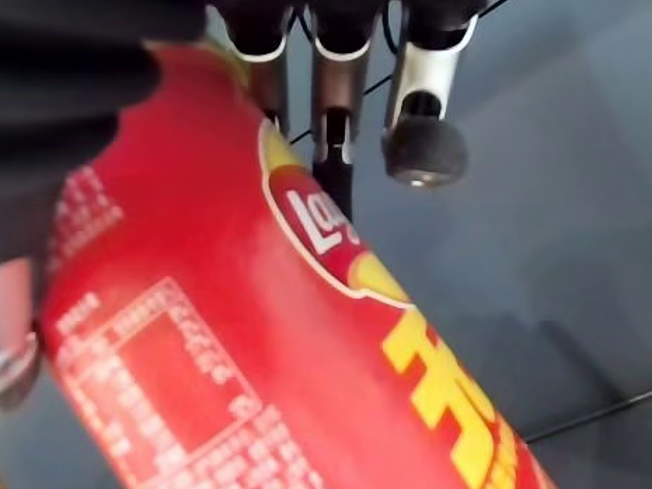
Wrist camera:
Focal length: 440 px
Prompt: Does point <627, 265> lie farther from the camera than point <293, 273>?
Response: yes

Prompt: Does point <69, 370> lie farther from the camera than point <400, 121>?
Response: no

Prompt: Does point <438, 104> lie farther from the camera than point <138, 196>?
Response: yes

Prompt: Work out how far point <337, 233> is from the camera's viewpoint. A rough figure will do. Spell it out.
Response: ten centimetres

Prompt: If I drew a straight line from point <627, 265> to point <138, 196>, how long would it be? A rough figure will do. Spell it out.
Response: twenty-six centimetres

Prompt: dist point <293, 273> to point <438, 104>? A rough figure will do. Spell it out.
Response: six centimetres

